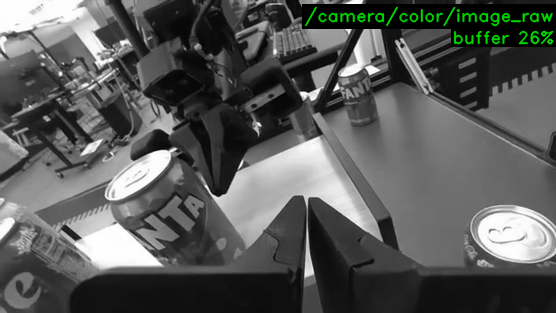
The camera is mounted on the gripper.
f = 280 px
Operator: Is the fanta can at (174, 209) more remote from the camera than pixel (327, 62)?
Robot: Nope.
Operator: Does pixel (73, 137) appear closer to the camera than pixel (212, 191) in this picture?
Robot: Nope.
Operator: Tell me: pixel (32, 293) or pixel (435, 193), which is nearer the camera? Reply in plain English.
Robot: The nearer to the camera, of pixel (32, 293) and pixel (435, 193), is pixel (32, 293).
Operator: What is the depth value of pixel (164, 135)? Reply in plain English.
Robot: Pixel (164, 135) appears at a camera distance of 30.0 centimeters.
